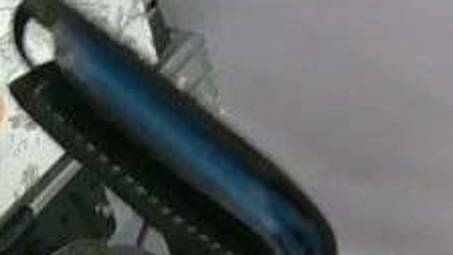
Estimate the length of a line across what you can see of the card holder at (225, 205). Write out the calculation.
Physical span ≈ 2.3 cm
Edge pixels: (124, 199), (199, 104)
Apparent span = √((199 − 124)² + (199 − 104)²) = 121 px
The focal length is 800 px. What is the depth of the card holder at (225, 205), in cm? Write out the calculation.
Depth = focal length × physical span ÷ apparent span = 800 × 2.3 ÷ 121 = 15.2 cm
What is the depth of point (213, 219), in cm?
15.1
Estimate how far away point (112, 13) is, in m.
0.63
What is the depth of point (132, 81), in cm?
14.3
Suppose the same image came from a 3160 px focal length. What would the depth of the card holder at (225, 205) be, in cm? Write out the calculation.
Depth = focal length × physical span ÷ apparent span = 3160 × 2.3 ÷ 121 = 60.1 cm
